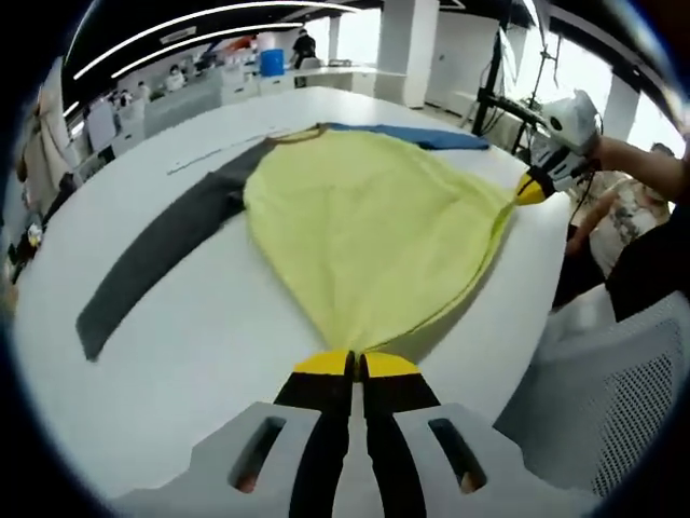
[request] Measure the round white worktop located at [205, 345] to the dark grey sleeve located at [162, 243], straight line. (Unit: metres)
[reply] 0.159
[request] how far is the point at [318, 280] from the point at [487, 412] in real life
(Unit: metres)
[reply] 0.174
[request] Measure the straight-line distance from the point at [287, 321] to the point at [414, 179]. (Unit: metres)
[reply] 0.241
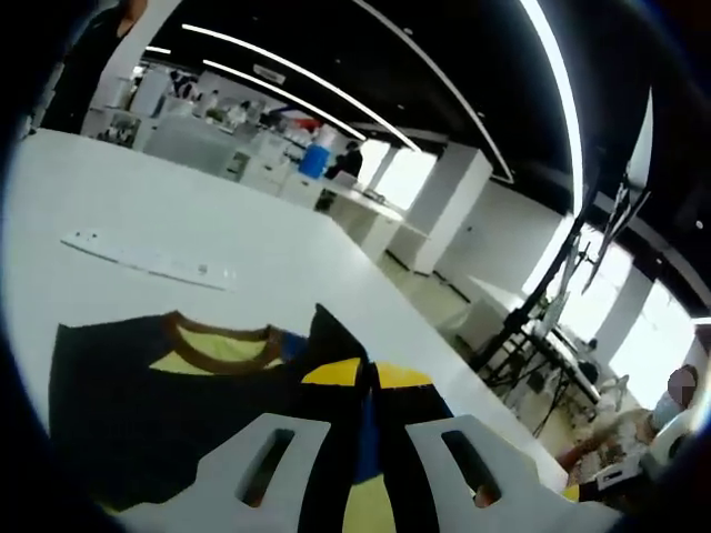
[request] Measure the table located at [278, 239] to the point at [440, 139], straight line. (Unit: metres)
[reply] 4.901
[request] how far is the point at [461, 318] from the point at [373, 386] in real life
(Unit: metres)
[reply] 2.327
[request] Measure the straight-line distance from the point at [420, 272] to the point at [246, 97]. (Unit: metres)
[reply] 6.077
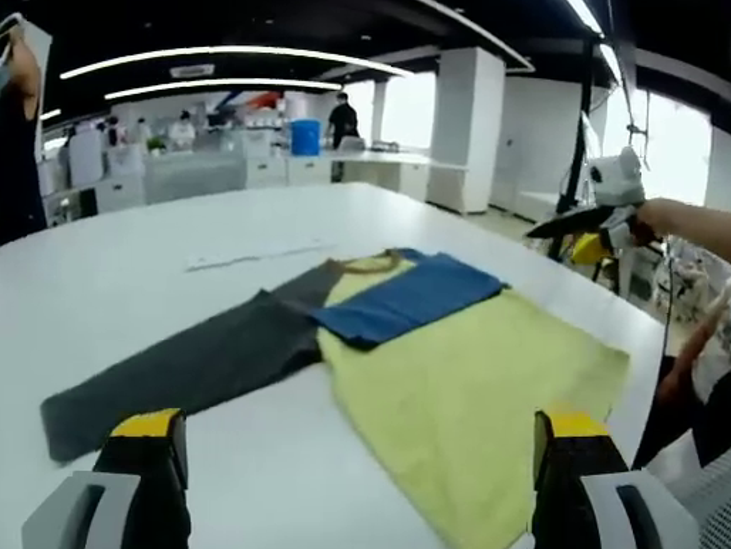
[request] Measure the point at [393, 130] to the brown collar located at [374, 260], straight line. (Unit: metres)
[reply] 6.015
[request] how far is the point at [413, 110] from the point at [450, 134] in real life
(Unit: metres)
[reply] 1.582
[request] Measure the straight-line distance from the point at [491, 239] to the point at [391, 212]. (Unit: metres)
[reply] 0.284
